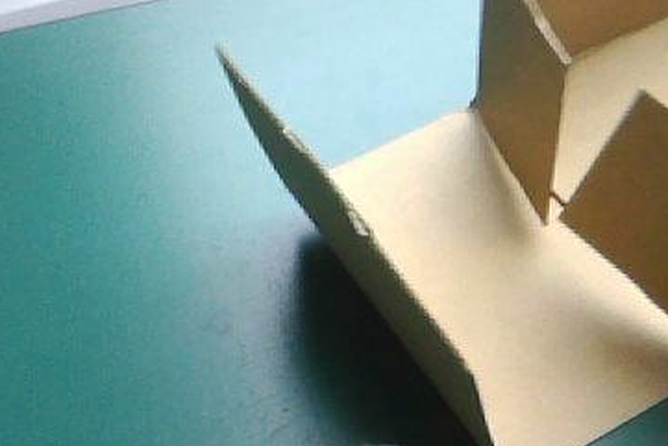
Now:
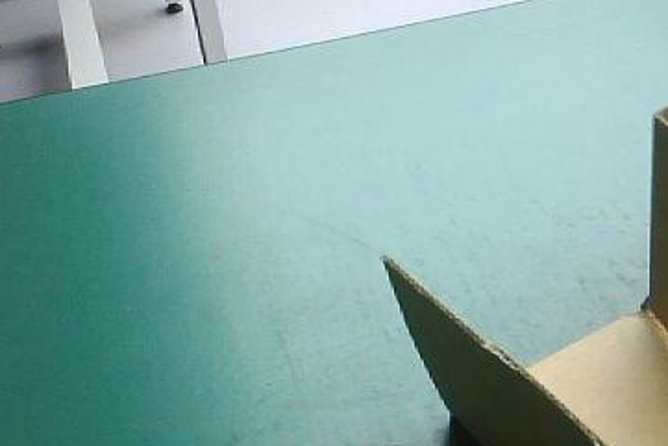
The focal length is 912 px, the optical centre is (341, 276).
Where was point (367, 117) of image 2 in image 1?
[369, 66]
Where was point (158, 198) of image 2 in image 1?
[144, 172]
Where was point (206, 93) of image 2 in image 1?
[187, 33]
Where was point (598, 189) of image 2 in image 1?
hidden
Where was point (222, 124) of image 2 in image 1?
[209, 75]
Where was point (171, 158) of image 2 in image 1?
[154, 118]
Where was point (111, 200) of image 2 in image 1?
[93, 174]
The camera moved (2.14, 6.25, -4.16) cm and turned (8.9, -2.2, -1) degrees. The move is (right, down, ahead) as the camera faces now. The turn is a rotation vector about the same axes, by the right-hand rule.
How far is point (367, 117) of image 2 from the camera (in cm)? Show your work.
Match in image 1: (369, 66)
Lens distortion: small
With the camera's turn undone = (369, 66) rotated by (-8.9, 2.2, 1) degrees = (405, 212)
Shift in y = 212 - 117 = 95 px
Pixels from centre = 212 - 276 = -64 px
Depth = (focal length · move down - pixels from centre · move ahead) / shift = (912 · 6.25 - (-64) · (-4.16)) / 95 = (5700 - 266.24) / 95 = 5433.76 / 95 = 57.2 cm
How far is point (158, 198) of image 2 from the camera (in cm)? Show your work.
Match in image 1: (144, 172)
Lens distortion: small
With the camera's turn undone = (144, 172) rotated by (-8.9, 2.2, 1) degrees = (182, 311)
Shift in y = 311 - 198 = 113 px
Pixels from centre = 311 - 276 = 35 px
Depth = (focal length · move down - pixels from centre · move ahead) / shift = (912 · 6.25 - 35 · (-4.16)) / 113 = (5700 - (-145.6)) / 113 = 5845.6 / 113 = 51.7 cm
